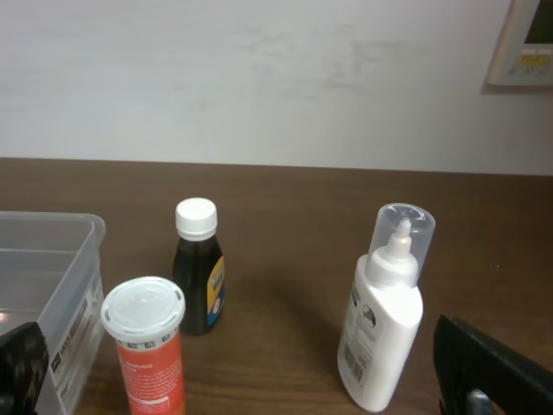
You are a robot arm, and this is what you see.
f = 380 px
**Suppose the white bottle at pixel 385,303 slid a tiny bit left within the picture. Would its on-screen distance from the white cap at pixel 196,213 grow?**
no

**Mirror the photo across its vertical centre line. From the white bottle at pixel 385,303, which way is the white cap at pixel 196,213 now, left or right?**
right

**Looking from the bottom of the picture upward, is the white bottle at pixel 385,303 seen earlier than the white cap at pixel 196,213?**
yes

